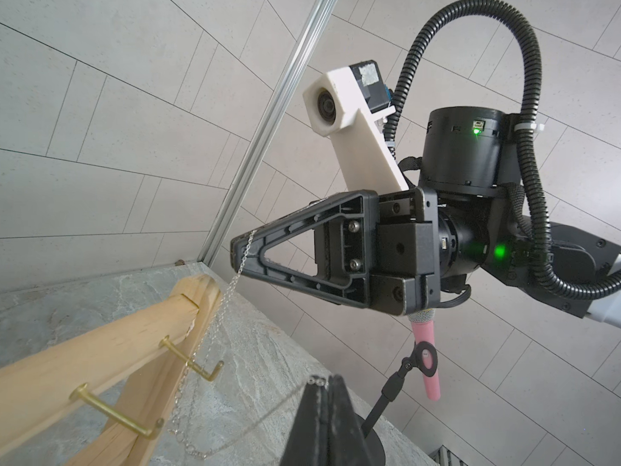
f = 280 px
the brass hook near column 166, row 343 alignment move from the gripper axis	left by 0.078 m / down by 0.021 m
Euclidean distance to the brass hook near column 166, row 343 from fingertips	0.088 m
